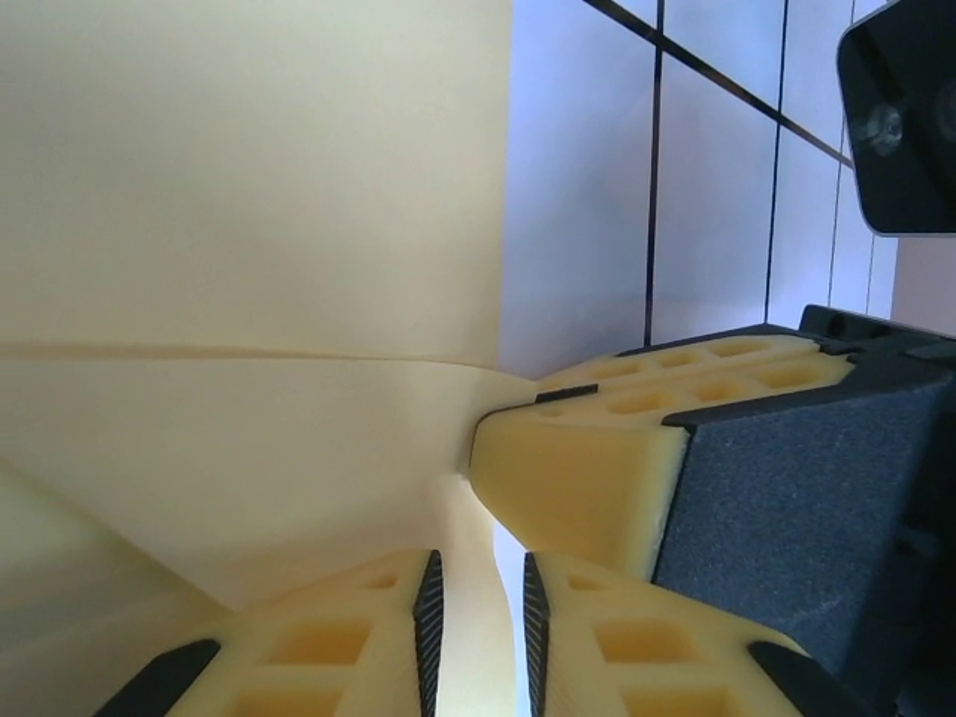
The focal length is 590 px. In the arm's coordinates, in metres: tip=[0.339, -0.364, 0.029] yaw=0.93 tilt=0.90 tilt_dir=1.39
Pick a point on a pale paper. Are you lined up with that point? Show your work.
Pale paper: at (247, 175)
Going straight down, the gripper lands at: (408, 546)
Offset right in the image ≈ -0.028 m
Offset up in the image ≈ 0.060 m
Image right, in the arm's axes = (cos(yaw), sin(yaw)) = (cos(0.93), sin(0.93)) = (0.598, 0.802)
Image up, in the arm's axes = (-sin(yaw), cos(yaw)) = (-0.802, 0.598)
Move = offset right × image right + offset up × image up = -0.028 × (0.598, 0.802) + 0.060 × (-0.802, 0.598) = (-0.065, 0.013) m
Goal = tip + move = (0.339, -0.364) + (-0.065, 0.013) = (0.274, -0.351) m
Distance to move = √((-0.065)² + 0.013²) = 0.066 m
Lined up (within 0.02 m)? 0.066 ≥ 0.02, so no
